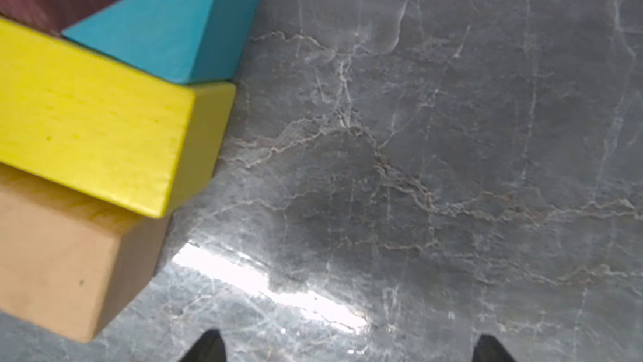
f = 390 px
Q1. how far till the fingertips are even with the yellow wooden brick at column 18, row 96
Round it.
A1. 2 centimeters along the approach axis.

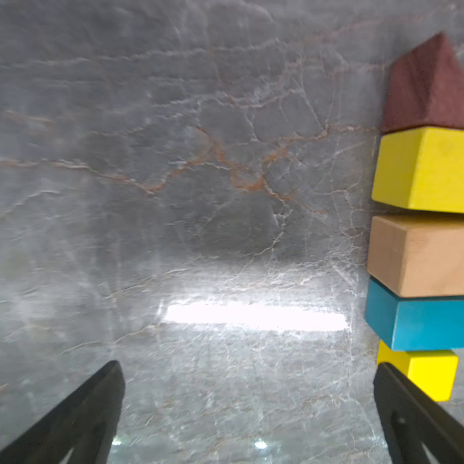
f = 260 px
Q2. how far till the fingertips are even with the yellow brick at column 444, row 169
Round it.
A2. 4 centimeters along the approach axis.

